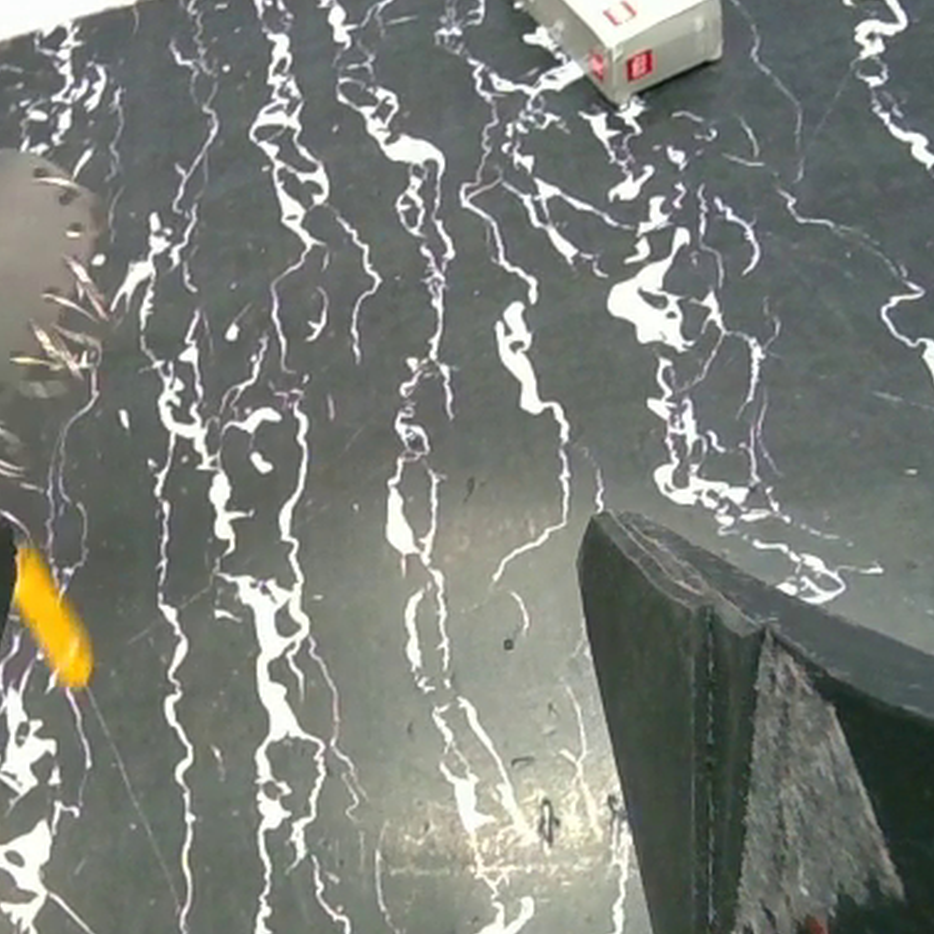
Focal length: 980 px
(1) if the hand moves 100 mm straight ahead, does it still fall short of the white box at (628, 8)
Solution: yep
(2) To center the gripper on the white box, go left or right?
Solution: Right, I think.
